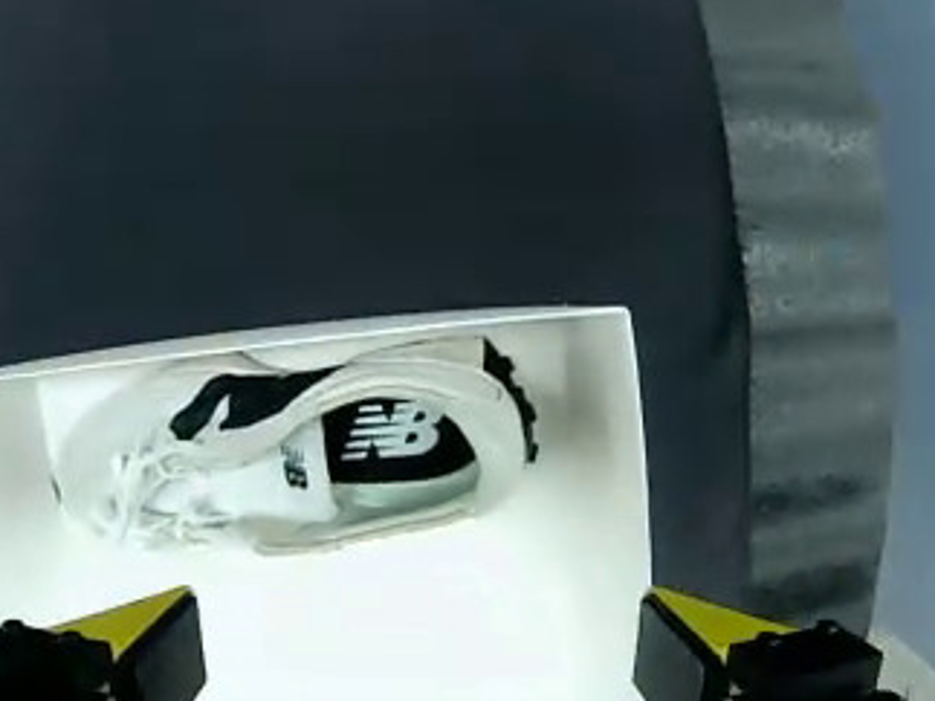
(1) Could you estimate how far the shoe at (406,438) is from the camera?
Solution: 0.320 m
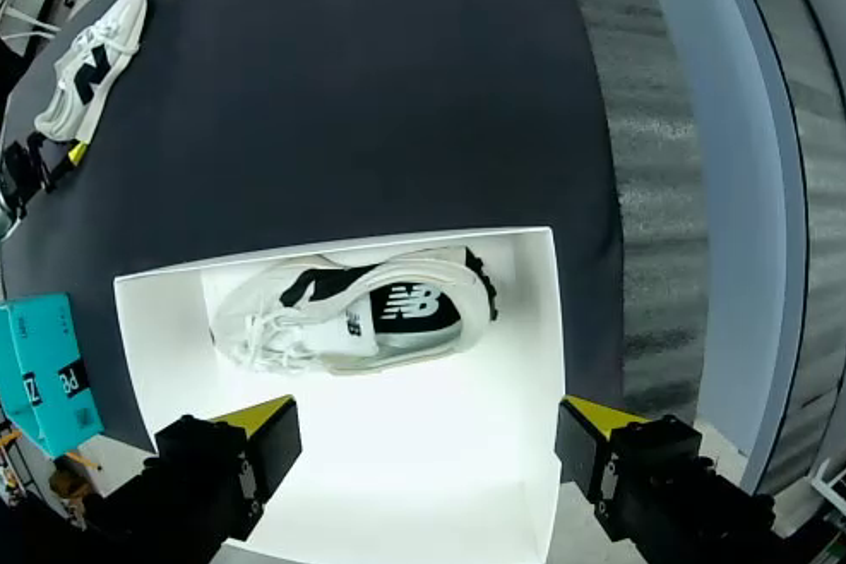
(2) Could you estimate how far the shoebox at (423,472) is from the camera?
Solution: 0.379 m
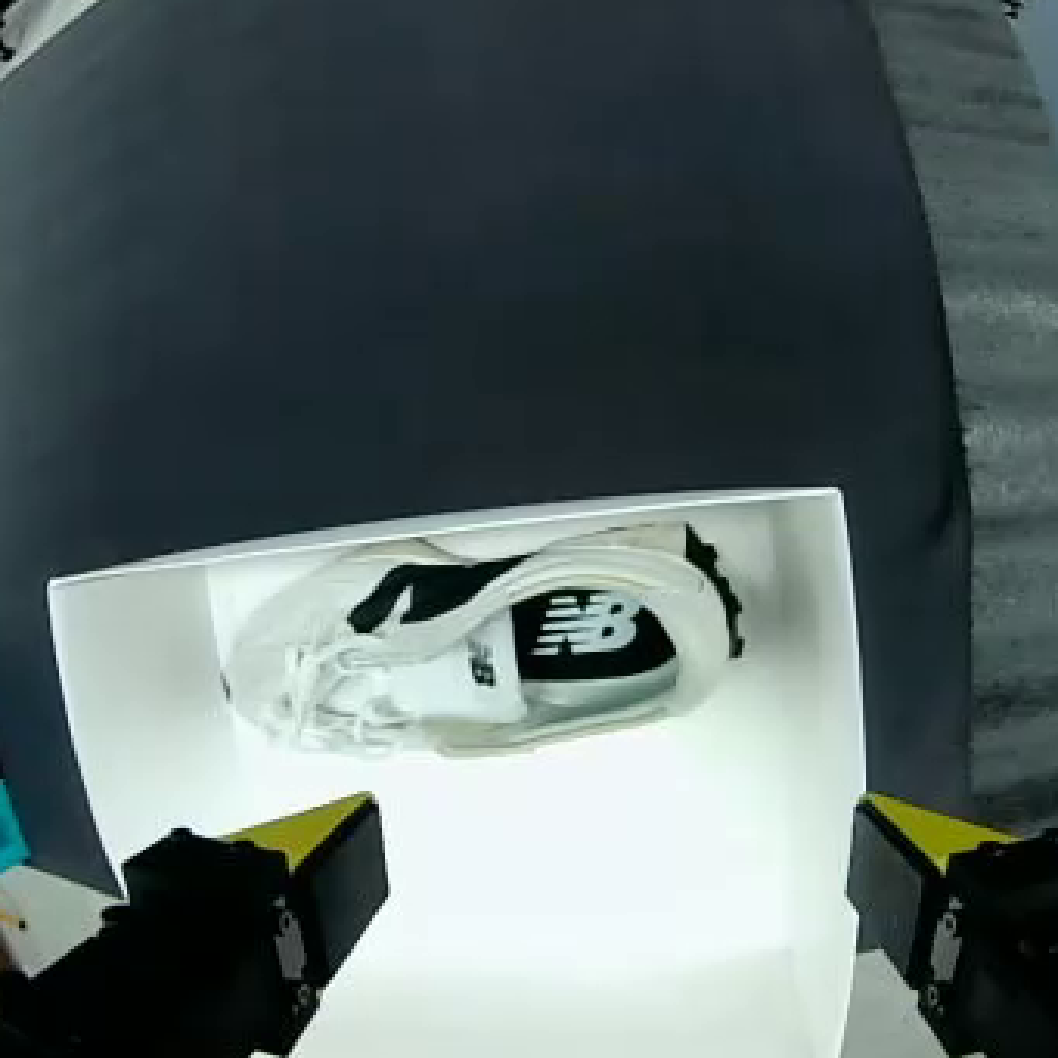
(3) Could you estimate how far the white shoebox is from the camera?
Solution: 0.379 m
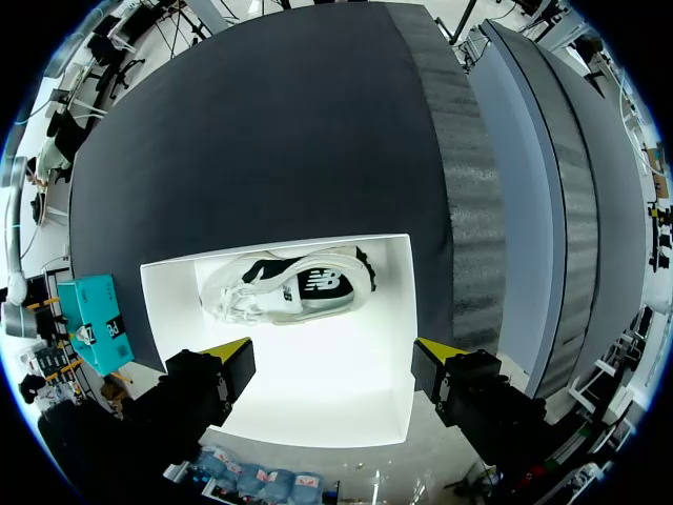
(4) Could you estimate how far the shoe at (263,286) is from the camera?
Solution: 0.291 m
